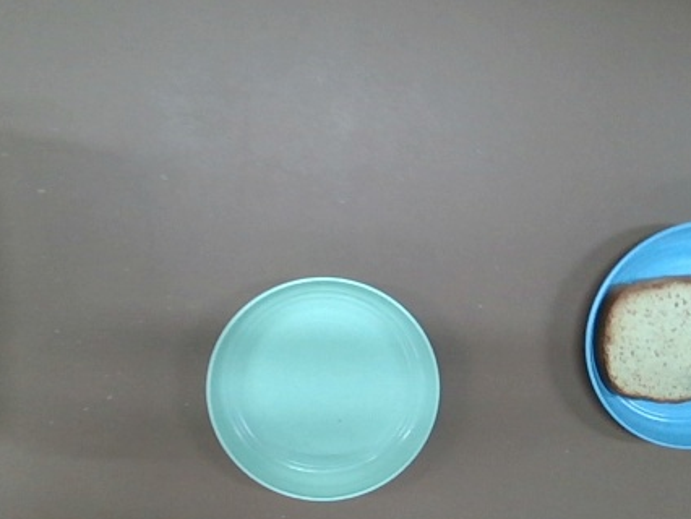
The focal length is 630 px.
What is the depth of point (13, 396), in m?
0.564
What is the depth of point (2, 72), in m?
0.520
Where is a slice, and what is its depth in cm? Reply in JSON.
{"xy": [680, 338], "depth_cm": 52.4}
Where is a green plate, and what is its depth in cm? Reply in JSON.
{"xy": [323, 381], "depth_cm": 55.5}
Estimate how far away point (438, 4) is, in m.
0.508
